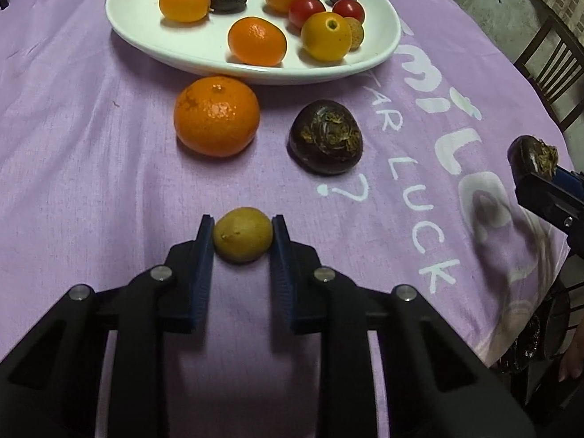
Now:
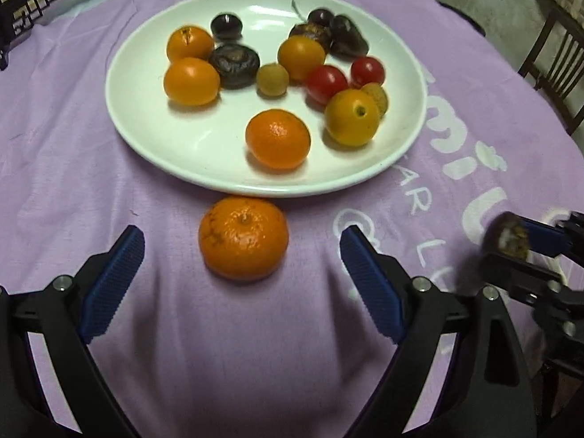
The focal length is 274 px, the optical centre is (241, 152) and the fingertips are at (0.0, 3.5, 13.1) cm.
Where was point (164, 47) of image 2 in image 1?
out of view
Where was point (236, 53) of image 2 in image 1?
out of view
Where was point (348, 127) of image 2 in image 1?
[321, 39]
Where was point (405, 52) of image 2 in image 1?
[385, 1]
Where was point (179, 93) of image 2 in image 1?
[172, 9]
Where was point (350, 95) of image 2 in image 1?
[326, 14]
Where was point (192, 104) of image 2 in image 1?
[182, 20]
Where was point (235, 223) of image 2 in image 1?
[209, 92]
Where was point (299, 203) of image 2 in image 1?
[272, 103]
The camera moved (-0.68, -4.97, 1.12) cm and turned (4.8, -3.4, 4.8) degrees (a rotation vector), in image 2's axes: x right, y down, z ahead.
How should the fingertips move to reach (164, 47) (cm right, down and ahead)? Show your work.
Match in image 1: out of view, so can't triangulate
Estimated depth: about 24.3 cm
Right of the camera: about -7.5 cm
Down from the camera: about -10.2 cm
Offset = (right, down, depth) - fingertips = (-7.5, -10.2, 24.3) - (0.0, 3.5, 13.1) = (-7.5, -13.7, 11.2) cm
Between the fingers? no
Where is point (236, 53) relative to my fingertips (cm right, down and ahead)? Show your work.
Match in image 1: out of view, so can't triangulate
Estimated depth: about 20.6 cm
Right of the camera: about -0.4 cm
Down from the camera: about -7.8 cm
Offset = (right, down, depth) - fingertips = (-0.4, -7.8, 20.6) - (0.0, 3.5, 13.1) = (-0.4, -11.3, 7.5) cm
Between the fingers? no
